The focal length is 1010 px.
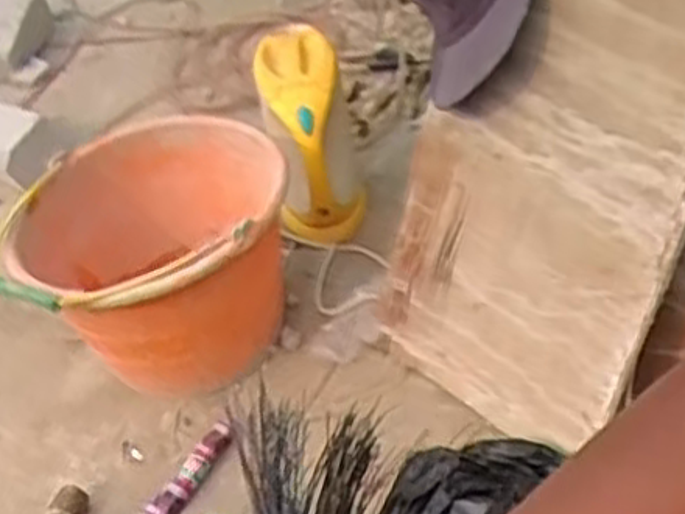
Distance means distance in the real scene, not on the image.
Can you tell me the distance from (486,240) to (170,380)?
38.7cm

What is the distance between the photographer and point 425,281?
3.702 ft

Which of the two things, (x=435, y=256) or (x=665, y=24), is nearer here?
(x=665, y=24)

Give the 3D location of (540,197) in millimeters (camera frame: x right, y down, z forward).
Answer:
(197, -59, 992)

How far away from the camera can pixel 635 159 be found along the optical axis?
0.896 m

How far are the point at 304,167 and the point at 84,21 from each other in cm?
103.5

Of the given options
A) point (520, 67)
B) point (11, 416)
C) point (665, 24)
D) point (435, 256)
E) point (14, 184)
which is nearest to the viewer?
point (665, 24)

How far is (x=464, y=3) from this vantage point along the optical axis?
963 mm

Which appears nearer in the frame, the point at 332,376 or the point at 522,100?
the point at 522,100

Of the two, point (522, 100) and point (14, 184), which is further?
point (14, 184)

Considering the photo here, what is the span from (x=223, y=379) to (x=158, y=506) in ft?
0.593

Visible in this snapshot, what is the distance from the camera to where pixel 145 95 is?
5.998 ft

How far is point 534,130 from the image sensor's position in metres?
0.988

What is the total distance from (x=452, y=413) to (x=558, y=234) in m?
0.253

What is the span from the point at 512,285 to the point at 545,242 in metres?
0.068

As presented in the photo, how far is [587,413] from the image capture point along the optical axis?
38.66 inches

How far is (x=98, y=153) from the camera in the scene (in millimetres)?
1325

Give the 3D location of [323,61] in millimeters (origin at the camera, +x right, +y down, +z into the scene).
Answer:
(-25, -253, 1318)

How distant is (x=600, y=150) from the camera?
92.3 cm

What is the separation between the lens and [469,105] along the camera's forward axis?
3.406ft

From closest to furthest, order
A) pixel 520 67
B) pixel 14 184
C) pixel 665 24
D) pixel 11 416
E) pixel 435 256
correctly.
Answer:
pixel 665 24, pixel 520 67, pixel 435 256, pixel 11 416, pixel 14 184

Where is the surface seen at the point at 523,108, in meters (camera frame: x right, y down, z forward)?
(0.180, -0.148, 0.994)

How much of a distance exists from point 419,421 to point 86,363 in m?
0.425
